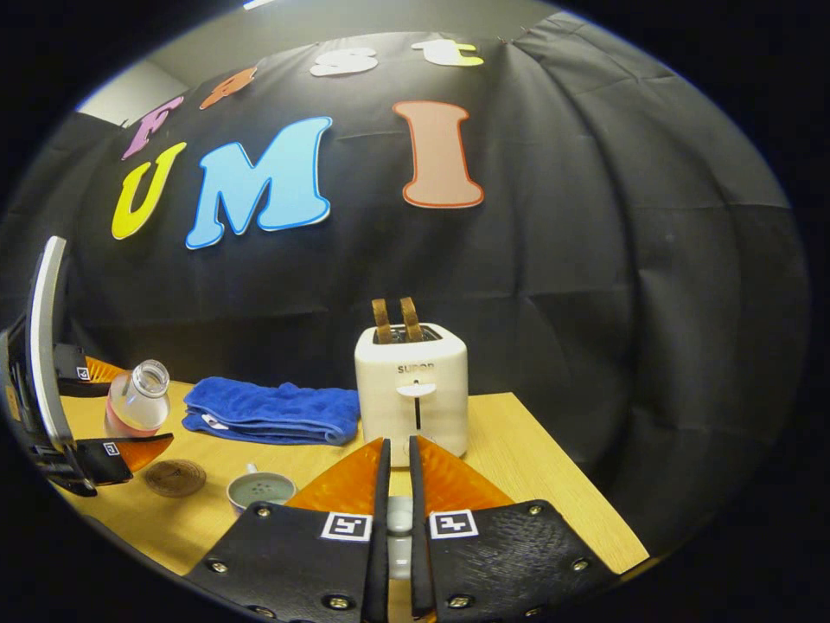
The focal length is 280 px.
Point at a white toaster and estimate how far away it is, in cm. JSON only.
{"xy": [412, 373], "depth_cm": 26.3}
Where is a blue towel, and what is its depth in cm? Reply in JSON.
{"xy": [289, 416], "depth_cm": 36.6}
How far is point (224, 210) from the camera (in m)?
0.464
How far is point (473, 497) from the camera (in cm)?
7.8
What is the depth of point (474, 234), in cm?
48.1
